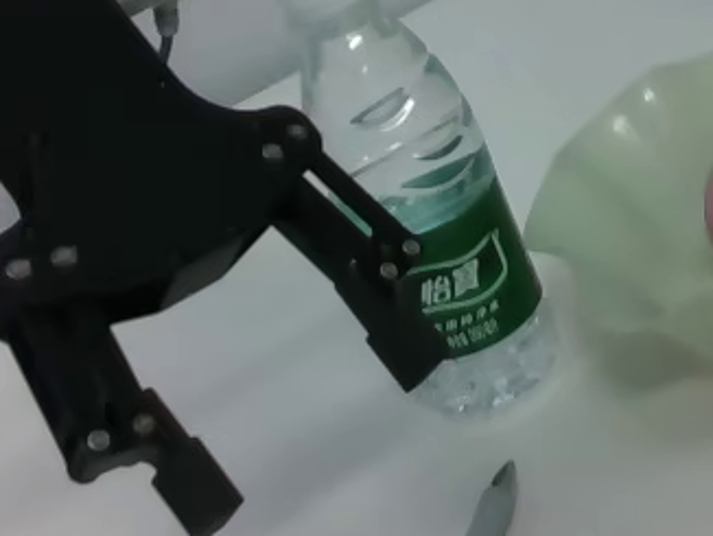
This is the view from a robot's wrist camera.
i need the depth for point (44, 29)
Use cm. 31.5
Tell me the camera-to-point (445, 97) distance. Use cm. 44.5
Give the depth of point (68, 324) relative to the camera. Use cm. 30.5
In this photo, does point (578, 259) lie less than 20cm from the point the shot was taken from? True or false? False.
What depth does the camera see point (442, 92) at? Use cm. 44.5
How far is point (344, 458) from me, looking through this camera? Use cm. 50.0
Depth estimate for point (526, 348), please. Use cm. 47.9
